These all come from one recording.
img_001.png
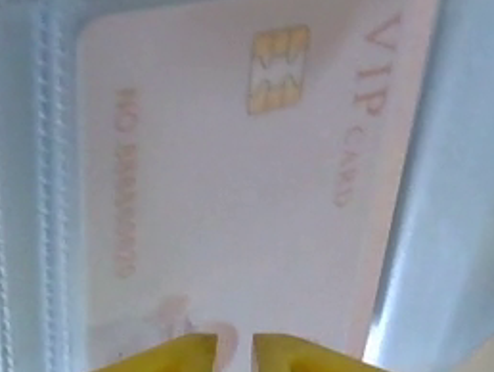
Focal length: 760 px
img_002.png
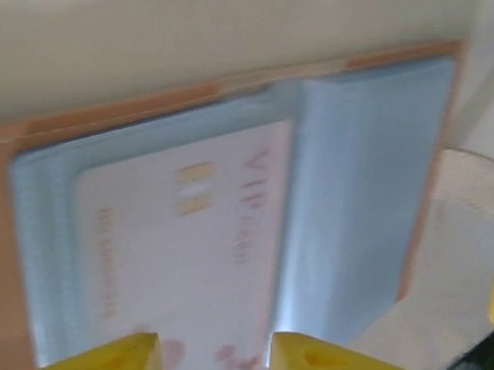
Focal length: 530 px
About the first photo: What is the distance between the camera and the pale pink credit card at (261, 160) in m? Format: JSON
{"result_m": 0.107}
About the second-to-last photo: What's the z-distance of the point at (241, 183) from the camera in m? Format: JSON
{"result_m": 0.107}
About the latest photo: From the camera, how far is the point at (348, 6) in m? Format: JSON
{"result_m": 0.137}
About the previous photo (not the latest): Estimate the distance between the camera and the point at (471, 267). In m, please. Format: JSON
{"result_m": 0.158}
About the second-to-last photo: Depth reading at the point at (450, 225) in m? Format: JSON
{"result_m": 0.146}
